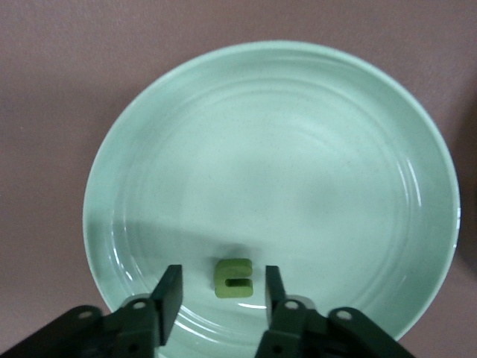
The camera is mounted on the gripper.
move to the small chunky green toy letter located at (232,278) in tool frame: Right 5mm, up 3mm, forward 11mm.
